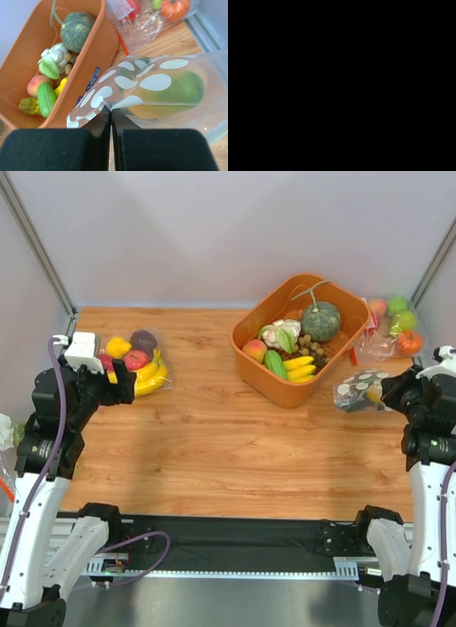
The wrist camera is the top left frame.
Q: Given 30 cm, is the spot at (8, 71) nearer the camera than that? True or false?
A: false
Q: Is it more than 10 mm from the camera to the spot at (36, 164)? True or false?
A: true
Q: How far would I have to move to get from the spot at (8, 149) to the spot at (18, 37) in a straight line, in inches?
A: 19.2 in
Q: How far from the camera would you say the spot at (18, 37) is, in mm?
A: 412 mm
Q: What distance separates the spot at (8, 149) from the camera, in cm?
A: 3.2 cm
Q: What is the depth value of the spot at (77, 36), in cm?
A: 38.2 cm
